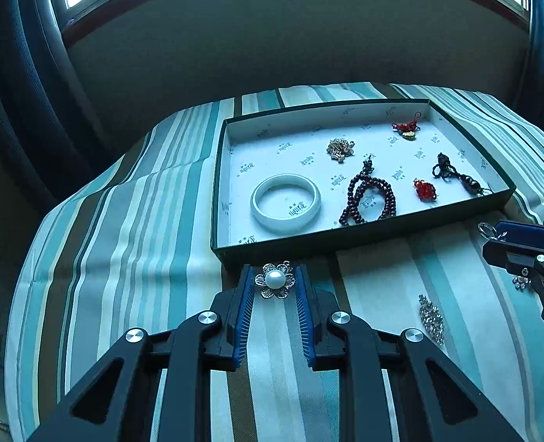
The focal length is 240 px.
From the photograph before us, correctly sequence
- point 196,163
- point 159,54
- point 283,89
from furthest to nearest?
1. point 159,54
2. point 283,89
3. point 196,163

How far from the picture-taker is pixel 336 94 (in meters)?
0.40

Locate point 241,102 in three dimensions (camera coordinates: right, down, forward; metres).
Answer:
(-0.066, -0.252, 0.462)

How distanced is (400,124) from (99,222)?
46.6cm

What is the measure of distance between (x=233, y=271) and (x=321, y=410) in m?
0.13

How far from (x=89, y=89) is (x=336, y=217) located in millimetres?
874

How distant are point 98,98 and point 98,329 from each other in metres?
0.79

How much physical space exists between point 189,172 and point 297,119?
165 millimetres

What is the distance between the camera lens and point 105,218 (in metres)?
0.27

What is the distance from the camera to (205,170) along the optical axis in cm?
29.7

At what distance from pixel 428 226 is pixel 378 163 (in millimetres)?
103

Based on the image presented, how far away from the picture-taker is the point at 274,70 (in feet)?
2.06

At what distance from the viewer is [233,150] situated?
0.32 meters

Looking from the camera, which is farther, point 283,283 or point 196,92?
point 196,92

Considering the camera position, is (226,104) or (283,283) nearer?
(283,283)

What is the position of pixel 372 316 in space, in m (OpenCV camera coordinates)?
(0.076, 0.073, 0.160)

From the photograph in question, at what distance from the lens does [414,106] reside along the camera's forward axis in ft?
0.99

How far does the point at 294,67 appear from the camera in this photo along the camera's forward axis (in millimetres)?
625

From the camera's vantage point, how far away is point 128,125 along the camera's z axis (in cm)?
69.0

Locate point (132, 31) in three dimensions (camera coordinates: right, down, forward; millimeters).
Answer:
(-416, -552, 444)

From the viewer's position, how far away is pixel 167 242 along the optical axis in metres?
0.23

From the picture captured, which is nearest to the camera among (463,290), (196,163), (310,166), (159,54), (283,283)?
(283,283)

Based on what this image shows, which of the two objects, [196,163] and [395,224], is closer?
[395,224]
